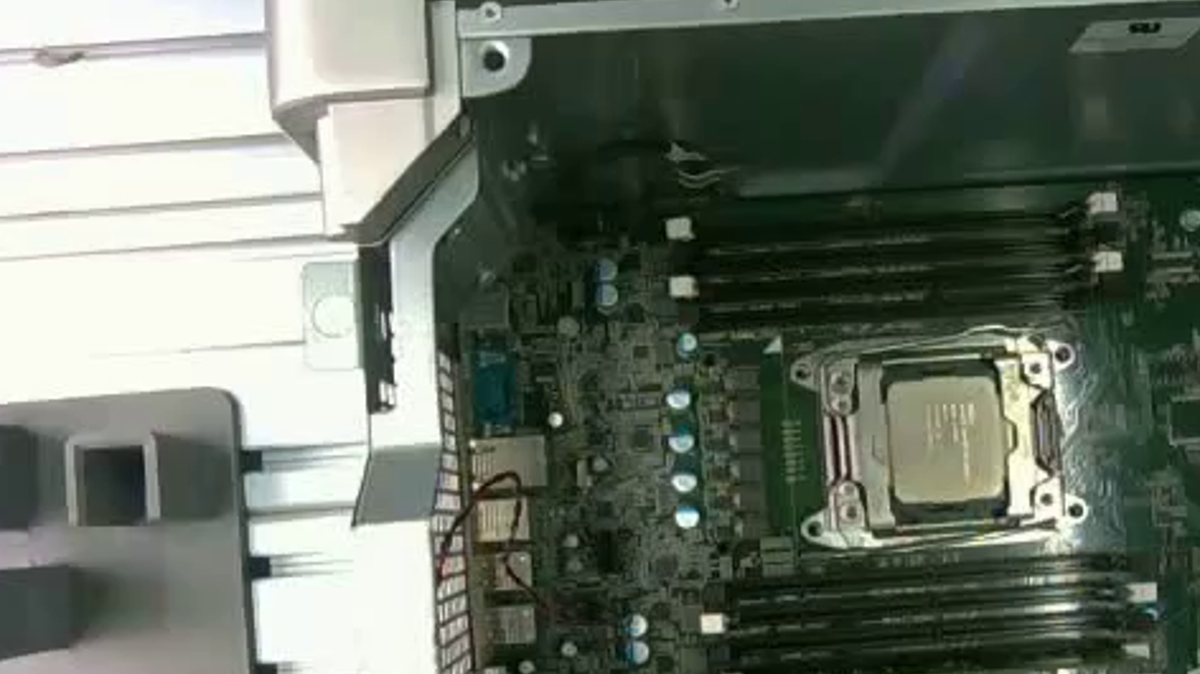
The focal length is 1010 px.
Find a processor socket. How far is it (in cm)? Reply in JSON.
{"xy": [941, 451], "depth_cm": 35.1}
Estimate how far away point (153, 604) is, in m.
0.365
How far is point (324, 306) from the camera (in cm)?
22.2
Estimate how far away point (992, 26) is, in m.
0.226
